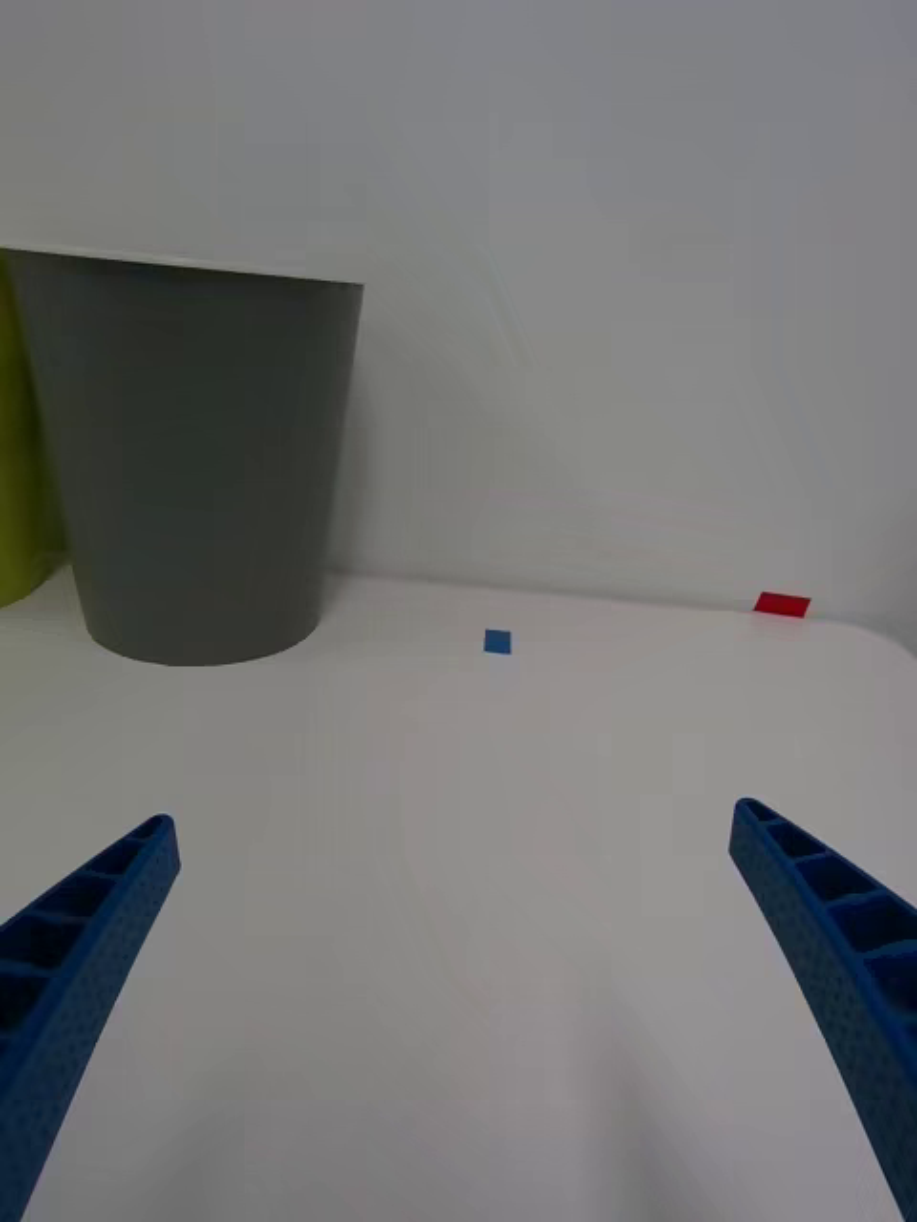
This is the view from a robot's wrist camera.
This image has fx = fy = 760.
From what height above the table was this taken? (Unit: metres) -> It's 0.227 m up.
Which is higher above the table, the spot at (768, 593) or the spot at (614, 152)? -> It's the spot at (614, 152).
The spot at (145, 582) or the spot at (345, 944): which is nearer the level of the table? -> The spot at (345, 944) is lower.
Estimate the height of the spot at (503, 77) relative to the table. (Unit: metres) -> It's 0.360 m up.
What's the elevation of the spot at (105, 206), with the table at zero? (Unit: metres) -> Its height is 0.261 m.
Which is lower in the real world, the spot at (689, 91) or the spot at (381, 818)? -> The spot at (381, 818) is lower.
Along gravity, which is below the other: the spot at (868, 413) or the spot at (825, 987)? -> It's the spot at (825, 987).
